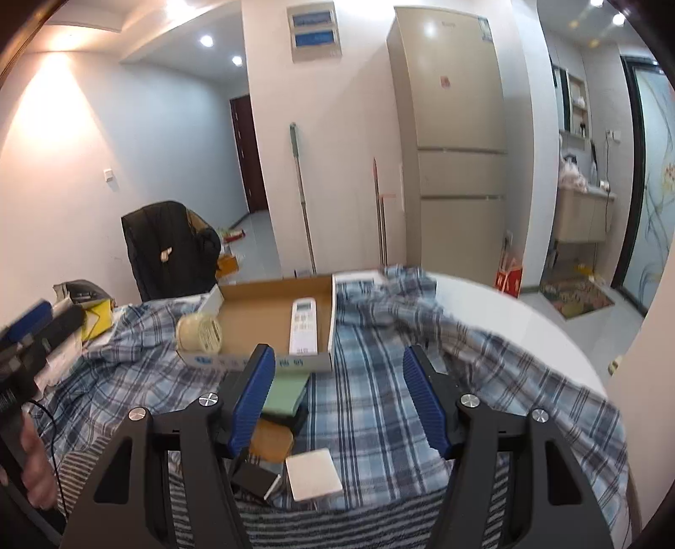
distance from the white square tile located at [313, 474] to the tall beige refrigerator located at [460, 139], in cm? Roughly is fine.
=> about 134 cm
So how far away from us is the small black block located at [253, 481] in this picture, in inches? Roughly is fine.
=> about 7 in
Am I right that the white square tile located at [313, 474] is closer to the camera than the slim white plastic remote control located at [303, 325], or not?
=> yes
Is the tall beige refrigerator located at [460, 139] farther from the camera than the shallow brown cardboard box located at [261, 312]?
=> yes
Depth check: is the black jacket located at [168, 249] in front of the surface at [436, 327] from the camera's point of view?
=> no
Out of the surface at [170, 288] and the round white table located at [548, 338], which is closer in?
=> the round white table located at [548, 338]
